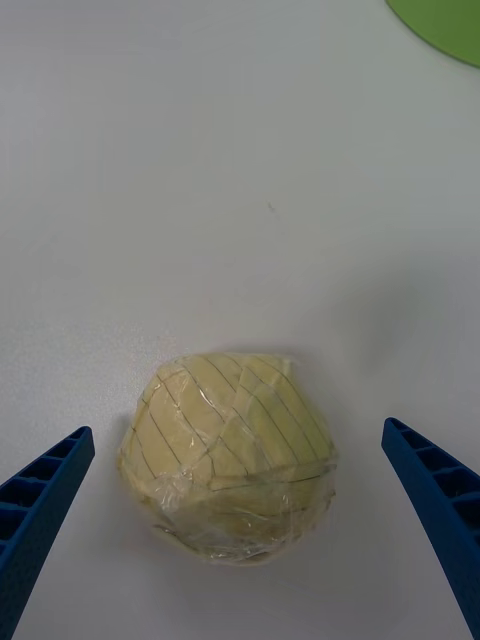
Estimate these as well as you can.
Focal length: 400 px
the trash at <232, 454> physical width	0.058 meters.
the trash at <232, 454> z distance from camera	0.100 meters.
